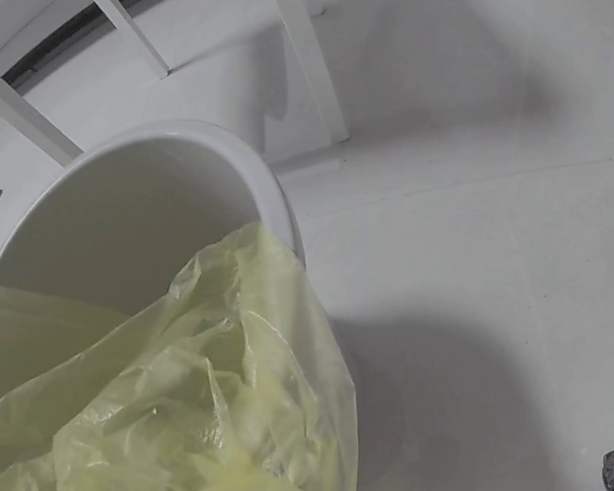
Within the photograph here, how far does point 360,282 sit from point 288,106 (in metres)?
0.314

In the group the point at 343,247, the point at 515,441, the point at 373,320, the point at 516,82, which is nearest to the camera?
the point at 515,441

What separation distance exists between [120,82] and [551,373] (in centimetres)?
101.2

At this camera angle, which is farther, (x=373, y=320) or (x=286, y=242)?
(x=373, y=320)

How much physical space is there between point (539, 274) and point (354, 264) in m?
0.183

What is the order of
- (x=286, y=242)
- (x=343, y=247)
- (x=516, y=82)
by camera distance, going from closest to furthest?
(x=286, y=242), (x=343, y=247), (x=516, y=82)

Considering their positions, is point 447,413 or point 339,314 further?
point 339,314

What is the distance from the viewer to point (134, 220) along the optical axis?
0.229 metres

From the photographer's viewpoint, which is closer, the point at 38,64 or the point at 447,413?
the point at 447,413

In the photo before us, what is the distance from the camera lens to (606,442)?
221 mm

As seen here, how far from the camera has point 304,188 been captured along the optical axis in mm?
456

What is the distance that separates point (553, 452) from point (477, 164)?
0.996 feet

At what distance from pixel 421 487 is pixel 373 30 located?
0.651m

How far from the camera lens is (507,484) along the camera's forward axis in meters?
0.232

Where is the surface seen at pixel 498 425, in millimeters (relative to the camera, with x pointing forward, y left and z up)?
(260, -162, -142)

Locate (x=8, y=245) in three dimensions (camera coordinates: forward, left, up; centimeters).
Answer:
(20.0, 18.8, 1.1)

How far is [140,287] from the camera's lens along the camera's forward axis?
25.9cm

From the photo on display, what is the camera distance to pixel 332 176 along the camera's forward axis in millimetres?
452

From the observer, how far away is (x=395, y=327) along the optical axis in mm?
334

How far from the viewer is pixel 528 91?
1.424 feet

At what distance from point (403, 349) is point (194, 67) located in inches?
27.11

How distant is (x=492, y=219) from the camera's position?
1.176ft

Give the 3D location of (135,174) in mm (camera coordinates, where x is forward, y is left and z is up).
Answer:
(206, 97, 44)
